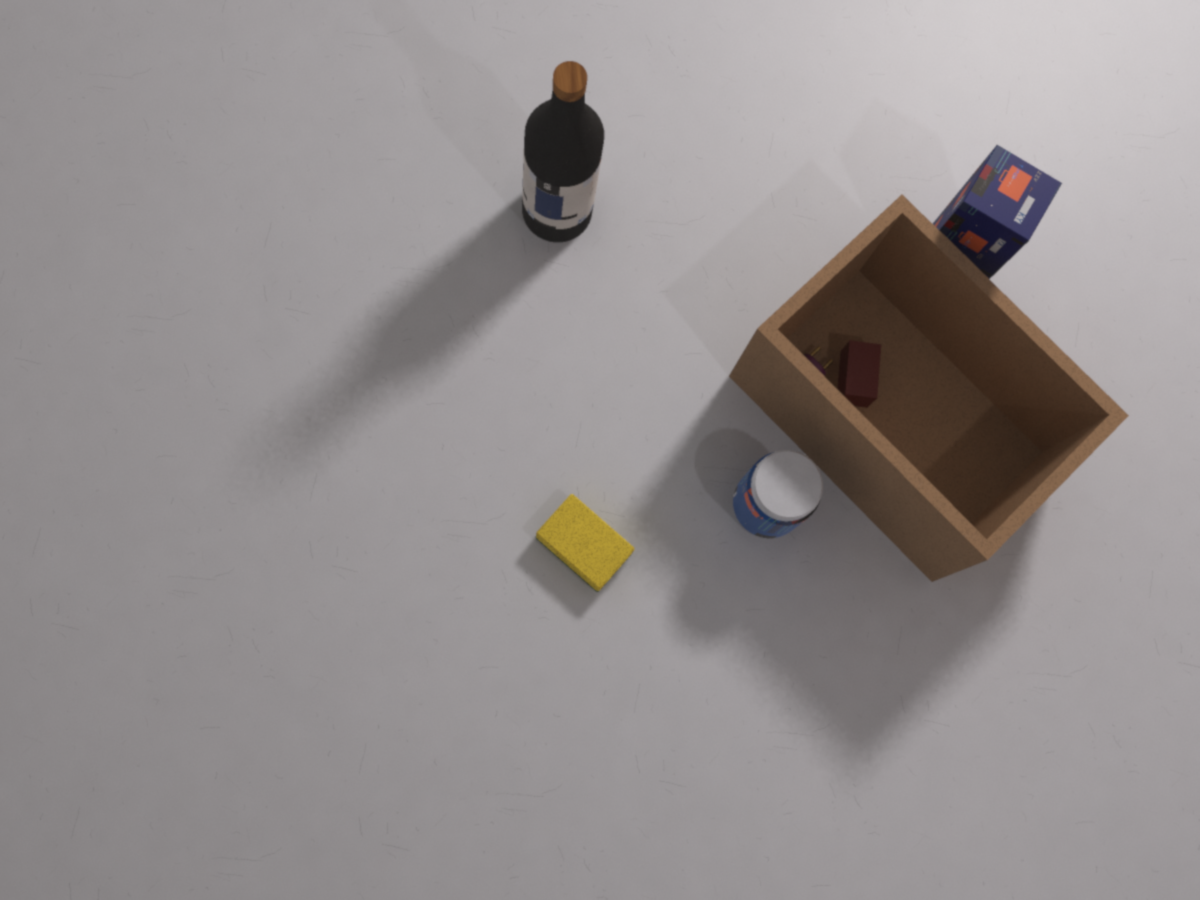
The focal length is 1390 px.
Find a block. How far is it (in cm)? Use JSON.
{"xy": [859, 372], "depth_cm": 143.1}
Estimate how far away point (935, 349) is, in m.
1.485
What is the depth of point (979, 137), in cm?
154.4
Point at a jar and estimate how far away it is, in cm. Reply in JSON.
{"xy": [778, 494], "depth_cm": 133.0}
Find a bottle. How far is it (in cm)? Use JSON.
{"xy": [562, 159], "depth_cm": 129.1}
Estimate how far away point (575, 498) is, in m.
1.398
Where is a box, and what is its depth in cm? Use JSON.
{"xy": [997, 210], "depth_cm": 128.5}
